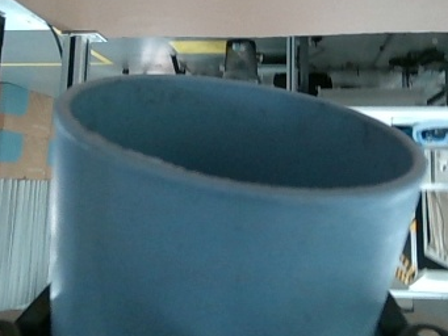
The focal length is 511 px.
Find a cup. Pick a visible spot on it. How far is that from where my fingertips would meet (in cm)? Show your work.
Where the fingertips would meet: at (220, 291), depth ~ 16.4 cm
Cup: at (224, 226), depth ~ 7.5 cm
Forward = object depth - fingertip depth = 7.5 - 16.4 = -8.9 cm
Right of the fingertips ~ 0.6 cm
Down from the fingertips ~ -4.4 cm
Total distance = sqrt(forward**2 + right**2 + down**2) = sqrt((-8.9)**2 + 0.6**2 + (-4.4)**2) = 9.9 cm
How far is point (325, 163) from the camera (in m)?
0.13
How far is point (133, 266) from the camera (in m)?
0.08
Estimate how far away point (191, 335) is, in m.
0.08
